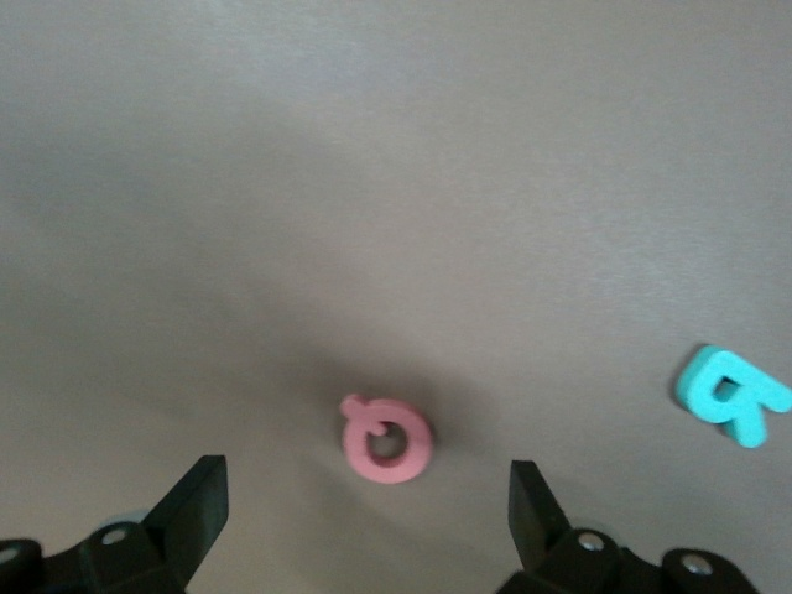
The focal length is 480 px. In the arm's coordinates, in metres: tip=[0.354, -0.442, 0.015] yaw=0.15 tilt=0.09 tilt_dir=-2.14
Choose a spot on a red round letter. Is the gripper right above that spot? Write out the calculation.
Red round letter: pixel (386, 441)
Spot straight below the gripper: (375, 457)
Error right in the picture: about 0.004 m
Error up in the picture: about 0.004 m
Picture right, in the arm's axes = (cos(yaw), sin(yaw)) = (cos(0.15), sin(0.15)) = (0.989, 0.149)
Picture up, in the arm's axes = (-sin(yaw), cos(yaw)) = (-0.149, 0.989)
Move = error right * picture right + error up * picture up = 0.004 * (0.989, 0.149) + 0.004 * (-0.149, 0.989) = (0.003, 0.005) m
Target = tip + move = (0.354, -0.442) + (0.003, 0.005) = (0.357, -0.437) m
Length of the move = sqrt(0.003^2 + 0.005^2) = 0.006 m
Lined up (within 0.02 m)? 0.006 < 0.02, so yes
